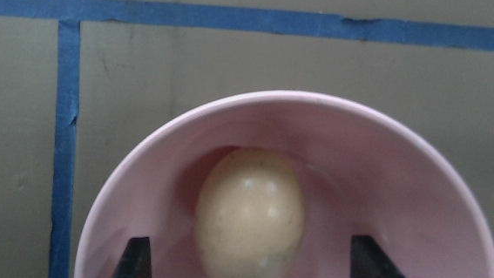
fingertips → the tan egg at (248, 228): 1.9 cm.
